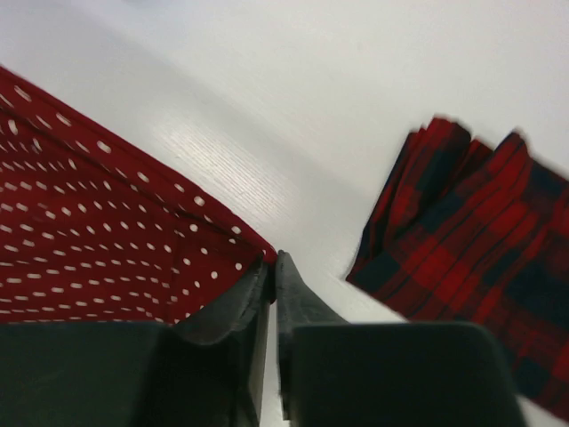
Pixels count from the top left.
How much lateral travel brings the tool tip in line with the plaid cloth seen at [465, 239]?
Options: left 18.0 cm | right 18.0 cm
right 18.0 cm
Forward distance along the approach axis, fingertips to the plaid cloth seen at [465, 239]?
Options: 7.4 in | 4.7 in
4.7 in
